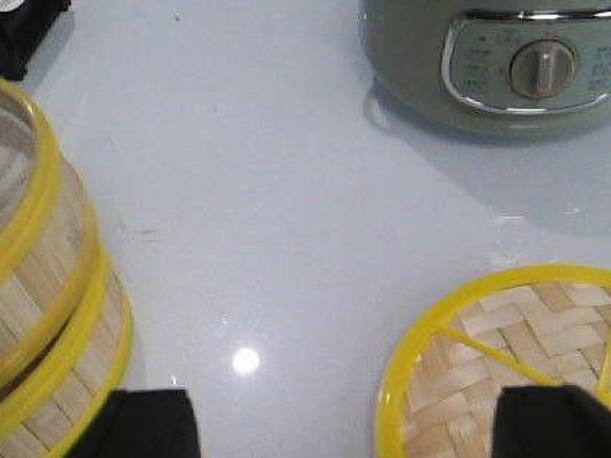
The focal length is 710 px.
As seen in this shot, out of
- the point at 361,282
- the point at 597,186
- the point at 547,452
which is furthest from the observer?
the point at 597,186

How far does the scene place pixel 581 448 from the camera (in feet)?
0.28

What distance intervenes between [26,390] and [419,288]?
0.24 metres

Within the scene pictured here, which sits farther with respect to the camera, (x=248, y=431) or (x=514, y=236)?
(x=514, y=236)

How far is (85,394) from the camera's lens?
1.310 feet

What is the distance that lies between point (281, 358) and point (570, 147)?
10.65 inches

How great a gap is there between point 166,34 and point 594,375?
1.579 ft

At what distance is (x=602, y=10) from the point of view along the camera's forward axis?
1.420 feet

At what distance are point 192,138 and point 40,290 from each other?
0.25 metres

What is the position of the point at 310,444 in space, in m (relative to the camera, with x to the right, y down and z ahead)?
(0.003, 0.120, 0.396)

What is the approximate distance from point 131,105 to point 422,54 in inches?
9.96

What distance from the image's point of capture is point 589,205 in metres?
0.49

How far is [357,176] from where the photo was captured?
529mm

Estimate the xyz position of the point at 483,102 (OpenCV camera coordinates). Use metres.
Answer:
(0.120, -0.085, 0.483)

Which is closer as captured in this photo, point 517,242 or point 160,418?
point 160,418

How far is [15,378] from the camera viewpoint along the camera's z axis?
352 mm

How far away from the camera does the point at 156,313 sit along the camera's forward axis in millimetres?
465

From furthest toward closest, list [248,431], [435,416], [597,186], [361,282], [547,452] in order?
[597,186] → [361,282] → [248,431] → [435,416] → [547,452]

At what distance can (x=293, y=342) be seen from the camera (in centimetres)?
44.1

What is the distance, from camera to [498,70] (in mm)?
462

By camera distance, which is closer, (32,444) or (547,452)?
(547,452)

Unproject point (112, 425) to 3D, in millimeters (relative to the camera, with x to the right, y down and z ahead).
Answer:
(-25, 26, 95)

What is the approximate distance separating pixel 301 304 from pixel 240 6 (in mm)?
350
